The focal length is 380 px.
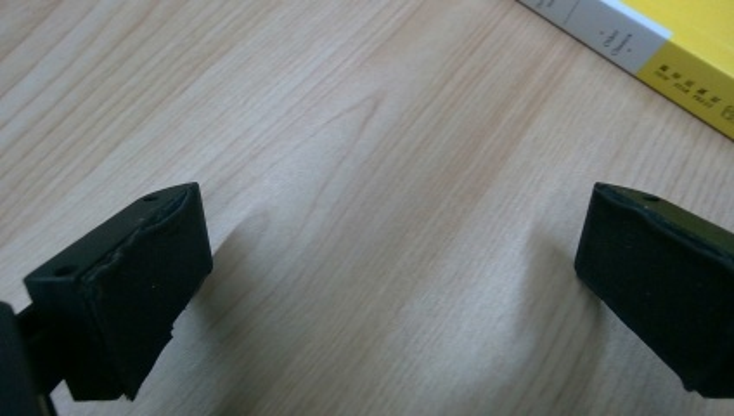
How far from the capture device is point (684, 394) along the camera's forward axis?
0.279 ft

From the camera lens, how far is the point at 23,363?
0.04 m

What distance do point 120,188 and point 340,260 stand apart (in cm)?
6.4

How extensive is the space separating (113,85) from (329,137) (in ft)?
0.23

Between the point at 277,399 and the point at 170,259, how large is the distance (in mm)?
41

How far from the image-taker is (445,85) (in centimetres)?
11.7

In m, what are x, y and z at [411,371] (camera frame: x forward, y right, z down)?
(0.086, 0.011, 0.038)

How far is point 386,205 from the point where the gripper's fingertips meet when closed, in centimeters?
1.4

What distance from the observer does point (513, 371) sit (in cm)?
8.5

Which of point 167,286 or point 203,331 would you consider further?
point 203,331

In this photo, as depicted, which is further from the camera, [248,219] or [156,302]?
[248,219]

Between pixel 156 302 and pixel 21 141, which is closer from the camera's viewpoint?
pixel 156 302

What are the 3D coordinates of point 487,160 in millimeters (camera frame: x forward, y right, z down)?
(107, 35, -13)

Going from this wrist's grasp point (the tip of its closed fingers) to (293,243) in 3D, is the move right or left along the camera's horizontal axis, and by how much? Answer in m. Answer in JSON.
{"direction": "left", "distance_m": 0.029}

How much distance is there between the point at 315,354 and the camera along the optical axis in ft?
0.29

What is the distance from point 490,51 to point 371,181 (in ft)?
0.20

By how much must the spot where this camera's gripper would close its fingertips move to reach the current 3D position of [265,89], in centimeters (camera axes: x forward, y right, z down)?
(0.3, -4.1, -4.3)

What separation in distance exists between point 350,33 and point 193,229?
8.4 cm

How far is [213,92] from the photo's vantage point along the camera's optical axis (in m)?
0.12

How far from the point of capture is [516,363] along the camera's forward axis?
86mm

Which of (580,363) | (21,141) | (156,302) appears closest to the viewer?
(156,302)

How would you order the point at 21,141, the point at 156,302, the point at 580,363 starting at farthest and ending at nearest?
the point at 21,141 → the point at 580,363 → the point at 156,302

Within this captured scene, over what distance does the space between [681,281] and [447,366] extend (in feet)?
0.16

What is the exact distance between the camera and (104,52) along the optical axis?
120 millimetres

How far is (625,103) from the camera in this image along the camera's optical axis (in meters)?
0.12

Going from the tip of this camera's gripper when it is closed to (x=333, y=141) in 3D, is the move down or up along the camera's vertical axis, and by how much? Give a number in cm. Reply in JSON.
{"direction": "up", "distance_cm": 2.6}

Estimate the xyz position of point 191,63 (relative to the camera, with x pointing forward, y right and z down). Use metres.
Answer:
(0.119, -0.055, -0.046)
